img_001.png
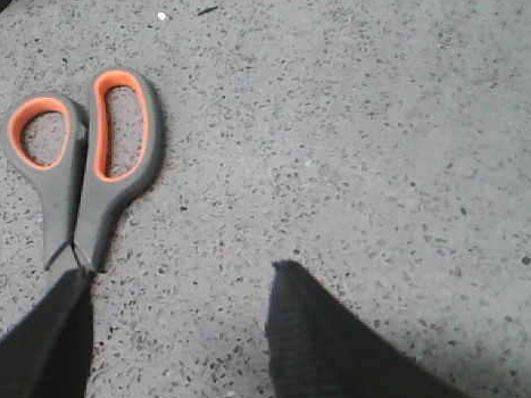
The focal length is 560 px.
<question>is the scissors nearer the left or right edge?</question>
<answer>left</answer>
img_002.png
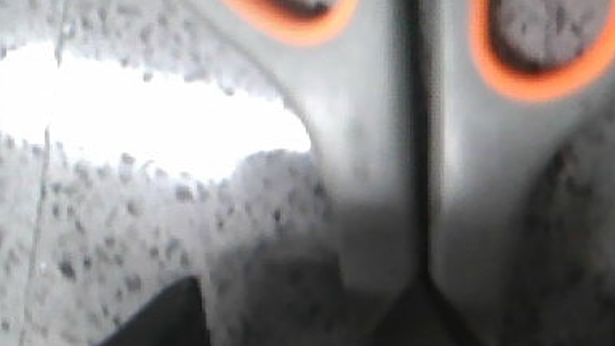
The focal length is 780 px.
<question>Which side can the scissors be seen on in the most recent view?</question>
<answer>right</answer>
